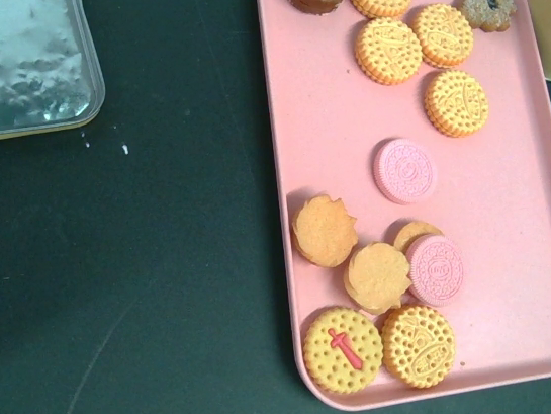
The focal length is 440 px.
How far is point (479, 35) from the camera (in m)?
0.330
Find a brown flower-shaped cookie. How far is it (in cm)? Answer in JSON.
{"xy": [488, 8], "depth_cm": 32.6}
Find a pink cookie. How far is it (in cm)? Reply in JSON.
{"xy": [405, 172], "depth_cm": 28.5}
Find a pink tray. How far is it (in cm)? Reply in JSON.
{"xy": [522, 317], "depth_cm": 29.5}
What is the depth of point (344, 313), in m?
0.255
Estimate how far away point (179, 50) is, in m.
0.269
